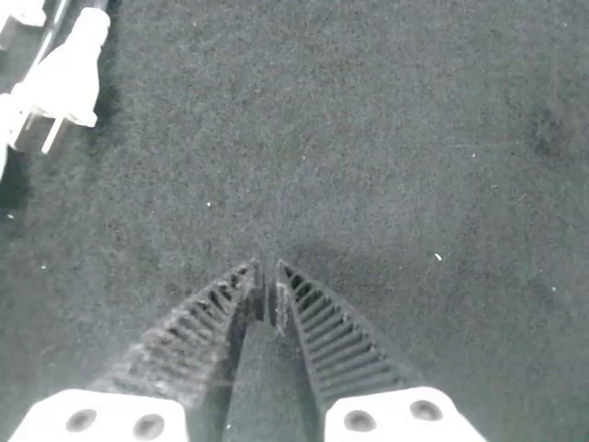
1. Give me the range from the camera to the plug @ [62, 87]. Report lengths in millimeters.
129 mm.
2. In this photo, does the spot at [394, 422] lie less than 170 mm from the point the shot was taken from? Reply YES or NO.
YES.
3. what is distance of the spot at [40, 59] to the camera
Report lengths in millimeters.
140 mm.
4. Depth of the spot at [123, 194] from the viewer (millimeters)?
136 mm.
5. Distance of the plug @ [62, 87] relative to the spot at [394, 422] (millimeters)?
128 mm.
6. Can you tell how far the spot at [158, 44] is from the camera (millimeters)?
141 mm.
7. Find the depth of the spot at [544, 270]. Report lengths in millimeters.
135 mm.
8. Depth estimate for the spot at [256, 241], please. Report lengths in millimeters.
136 mm.
